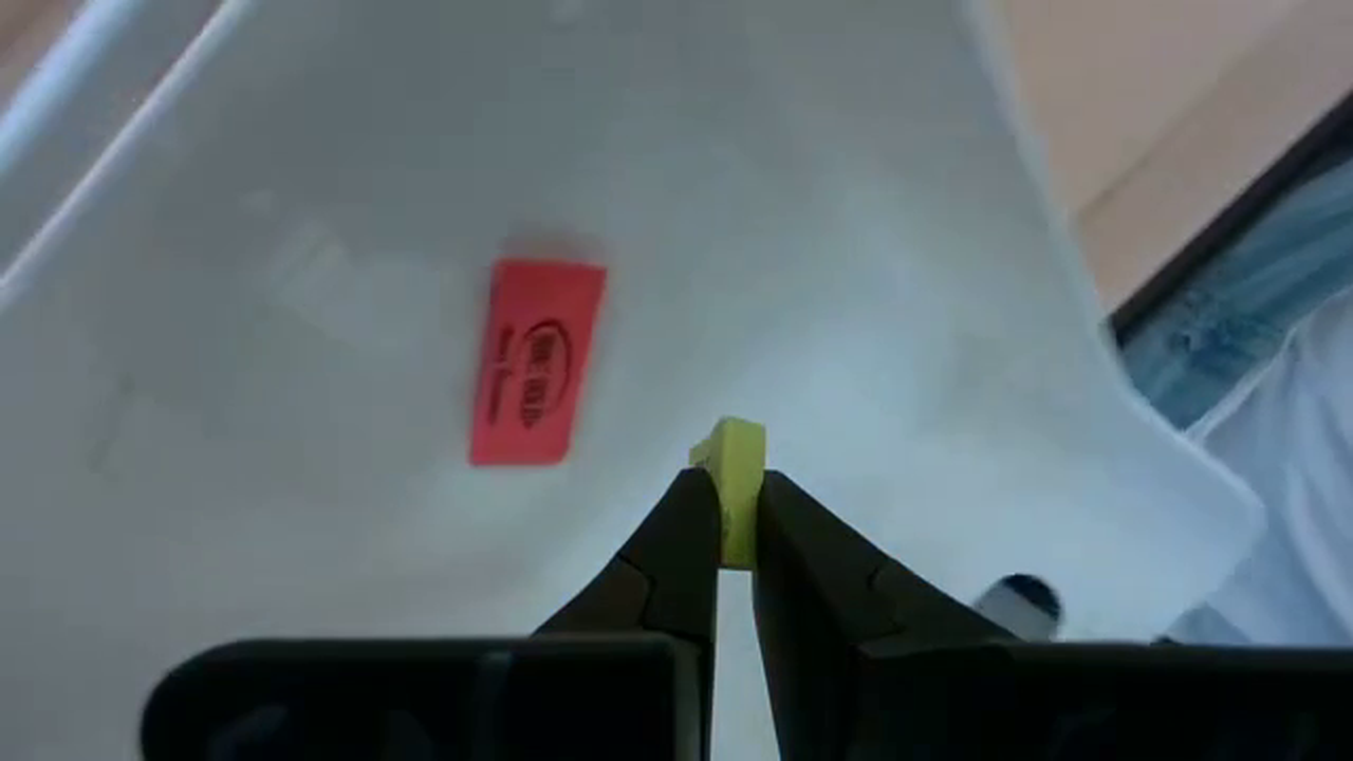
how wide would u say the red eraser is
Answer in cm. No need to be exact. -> 2
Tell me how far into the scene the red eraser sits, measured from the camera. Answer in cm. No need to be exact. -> 14
